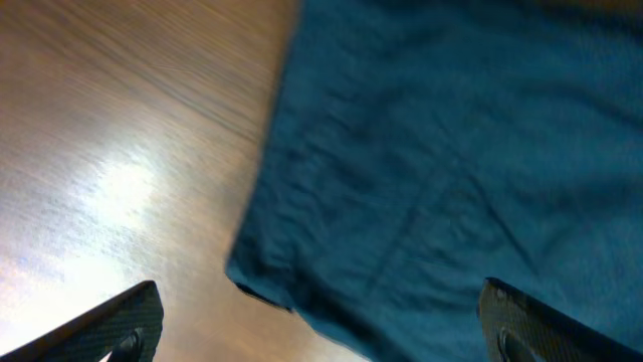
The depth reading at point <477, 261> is 22.2cm.
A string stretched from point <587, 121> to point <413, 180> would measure 10.0cm.
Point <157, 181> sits 23.7cm from the camera.
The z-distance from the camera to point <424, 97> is 19.0cm.
